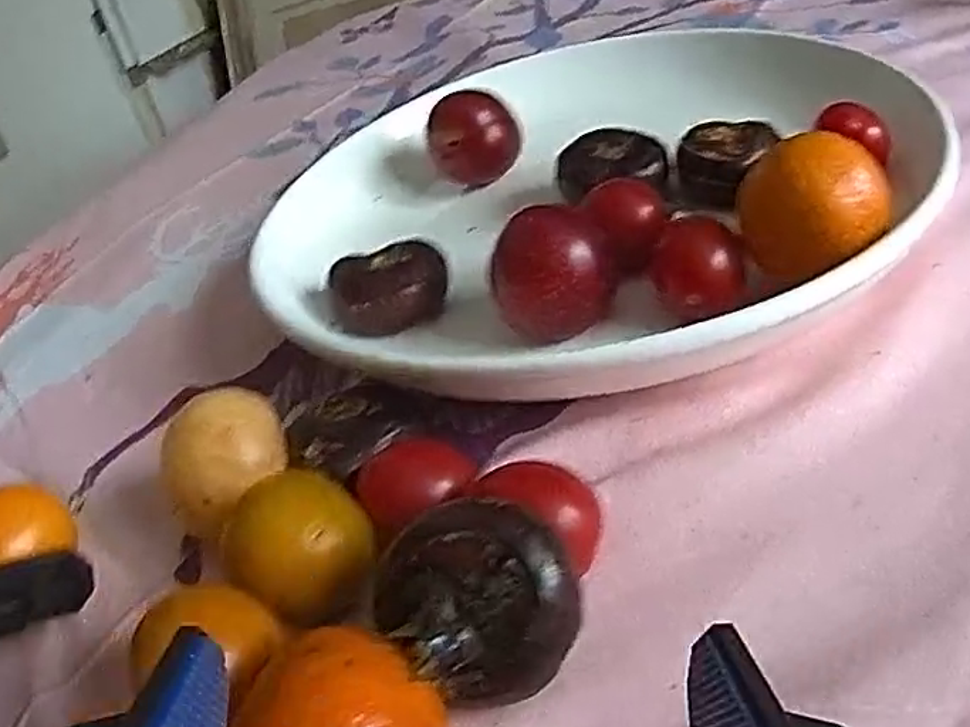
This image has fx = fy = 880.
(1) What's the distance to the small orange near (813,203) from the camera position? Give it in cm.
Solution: It's 21.7 cm away.
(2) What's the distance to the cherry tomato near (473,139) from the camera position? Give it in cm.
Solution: It's 34.9 cm away.
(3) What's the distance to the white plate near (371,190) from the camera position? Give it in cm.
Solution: It's 37.6 cm away.
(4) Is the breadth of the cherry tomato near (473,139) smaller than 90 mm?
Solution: Yes.
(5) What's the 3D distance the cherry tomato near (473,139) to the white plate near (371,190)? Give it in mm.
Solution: About 54 mm.
